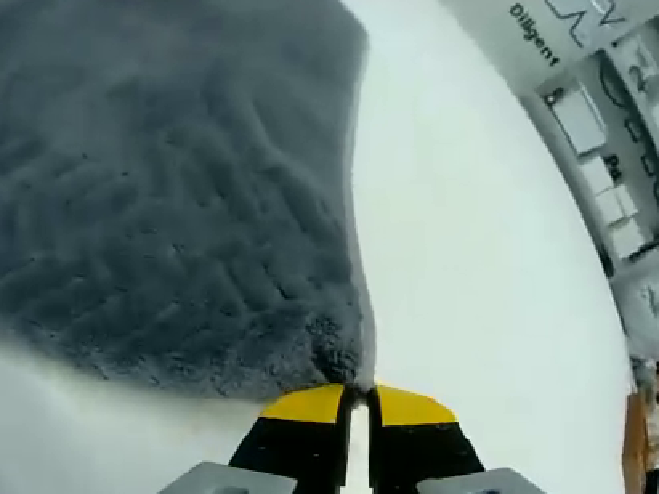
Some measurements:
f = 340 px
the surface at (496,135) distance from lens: 46.5 cm
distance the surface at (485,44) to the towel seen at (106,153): 263.3 cm
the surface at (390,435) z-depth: 7.6 cm
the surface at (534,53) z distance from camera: 177.8 cm
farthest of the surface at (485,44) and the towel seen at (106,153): the surface at (485,44)
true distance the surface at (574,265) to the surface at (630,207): 183.8 cm
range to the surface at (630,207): 155.5 cm
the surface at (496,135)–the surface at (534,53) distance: 211.4 cm
